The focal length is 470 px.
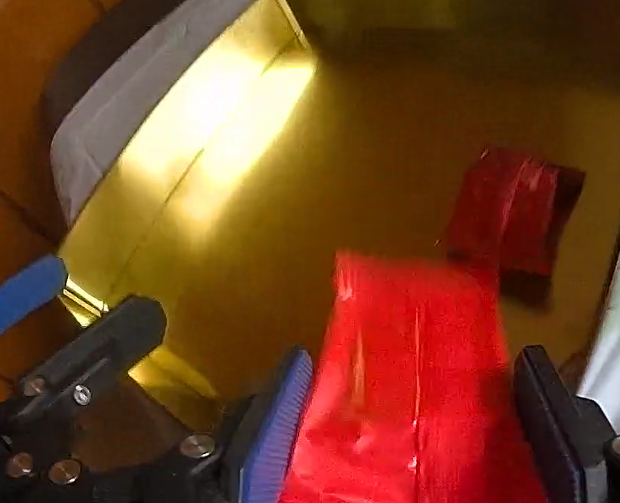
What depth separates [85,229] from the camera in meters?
0.269

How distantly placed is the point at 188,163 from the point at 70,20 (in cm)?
61.7

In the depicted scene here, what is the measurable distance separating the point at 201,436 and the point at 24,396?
0.053m

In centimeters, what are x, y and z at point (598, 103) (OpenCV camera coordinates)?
(14.6, -7.7, 20.0)

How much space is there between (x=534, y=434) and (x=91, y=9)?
0.899m

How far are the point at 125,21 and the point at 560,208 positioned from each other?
0.675 metres

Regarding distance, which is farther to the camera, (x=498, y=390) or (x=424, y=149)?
(x=424, y=149)

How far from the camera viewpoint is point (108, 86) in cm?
47.8

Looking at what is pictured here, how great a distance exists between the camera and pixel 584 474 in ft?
0.197

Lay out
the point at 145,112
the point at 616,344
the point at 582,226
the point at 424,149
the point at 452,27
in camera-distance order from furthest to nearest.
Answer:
the point at 145,112 → the point at 452,27 → the point at 424,149 → the point at 582,226 → the point at 616,344

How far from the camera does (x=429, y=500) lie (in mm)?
85

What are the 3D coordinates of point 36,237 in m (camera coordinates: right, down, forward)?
(-0.564, -0.020, 0.845)

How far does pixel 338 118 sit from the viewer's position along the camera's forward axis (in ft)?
0.914

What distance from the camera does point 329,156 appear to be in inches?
10.47

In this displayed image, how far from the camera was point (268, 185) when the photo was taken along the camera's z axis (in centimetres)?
27.7

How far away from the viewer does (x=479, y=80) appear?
24.4 cm

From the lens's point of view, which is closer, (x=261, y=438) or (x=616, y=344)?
(x=261, y=438)

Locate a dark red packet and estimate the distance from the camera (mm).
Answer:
[510,210], 170 mm
